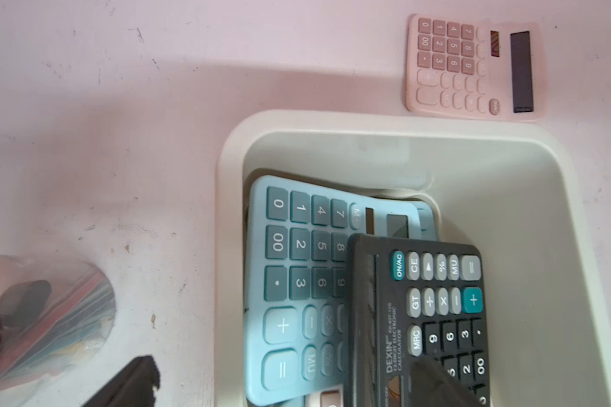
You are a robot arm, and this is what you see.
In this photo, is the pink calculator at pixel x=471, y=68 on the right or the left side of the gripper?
right
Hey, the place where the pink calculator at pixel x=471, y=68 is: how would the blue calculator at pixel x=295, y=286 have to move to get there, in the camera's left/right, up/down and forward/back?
right 0.208m, up 0.190m and forward 0.163m
